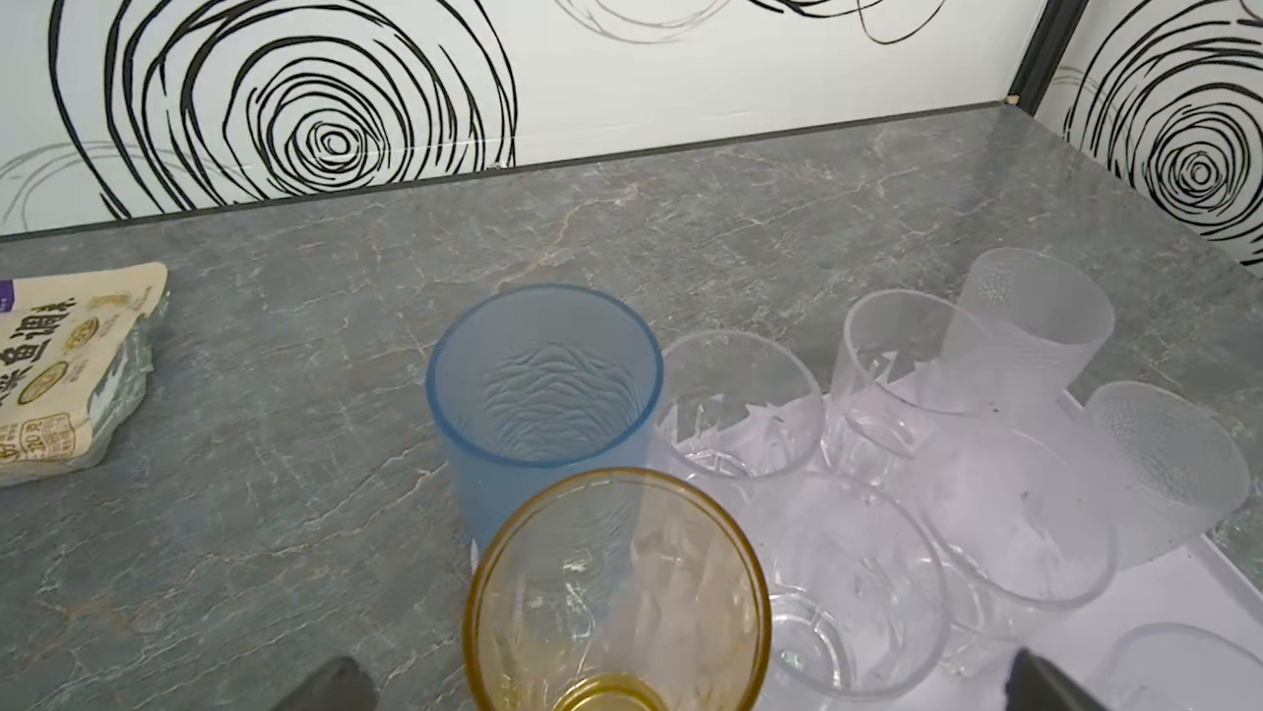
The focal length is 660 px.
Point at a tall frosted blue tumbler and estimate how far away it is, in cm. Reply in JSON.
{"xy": [548, 361], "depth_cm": 27.5}
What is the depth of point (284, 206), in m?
0.510
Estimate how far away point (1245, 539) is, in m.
0.391
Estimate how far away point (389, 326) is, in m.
0.436
